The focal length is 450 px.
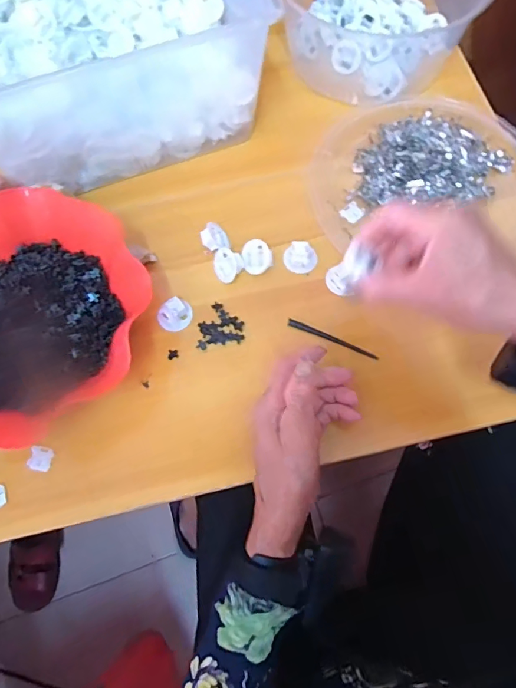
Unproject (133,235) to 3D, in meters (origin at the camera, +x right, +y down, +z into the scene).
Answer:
(-0.124, -0.108, 0.452)

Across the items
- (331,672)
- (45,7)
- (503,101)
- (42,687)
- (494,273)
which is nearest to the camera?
(494,273)

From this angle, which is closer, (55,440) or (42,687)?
(55,440)

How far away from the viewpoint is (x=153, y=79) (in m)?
0.446

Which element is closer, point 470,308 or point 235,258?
point 470,308

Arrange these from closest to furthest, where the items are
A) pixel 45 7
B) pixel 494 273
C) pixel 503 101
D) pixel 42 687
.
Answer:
pixel 494 273
pixel 45 7
pixel 42 687
pixel 503 101

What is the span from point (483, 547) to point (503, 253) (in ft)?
0.960

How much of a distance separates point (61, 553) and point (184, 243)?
1.952 feet

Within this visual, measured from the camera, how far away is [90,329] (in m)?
0.403

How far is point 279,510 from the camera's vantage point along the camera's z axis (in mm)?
310

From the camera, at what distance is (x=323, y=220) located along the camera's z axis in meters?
0.450

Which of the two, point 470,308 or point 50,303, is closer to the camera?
point 470,308

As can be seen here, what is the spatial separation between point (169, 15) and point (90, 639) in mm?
884

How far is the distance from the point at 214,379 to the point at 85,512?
16.5 centimetres

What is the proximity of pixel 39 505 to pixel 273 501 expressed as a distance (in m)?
0.214

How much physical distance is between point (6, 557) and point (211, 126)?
70.7cm

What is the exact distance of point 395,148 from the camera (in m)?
0.467

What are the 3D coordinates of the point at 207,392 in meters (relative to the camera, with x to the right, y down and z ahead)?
(-0.047, 0.045, 0.420)

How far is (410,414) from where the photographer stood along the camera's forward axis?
442 mm

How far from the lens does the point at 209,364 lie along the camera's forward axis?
0.419 metres

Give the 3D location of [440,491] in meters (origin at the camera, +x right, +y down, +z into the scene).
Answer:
(0.184, 0.149, 0.459)

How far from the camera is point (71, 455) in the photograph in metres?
0.397

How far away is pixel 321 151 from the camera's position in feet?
1.587
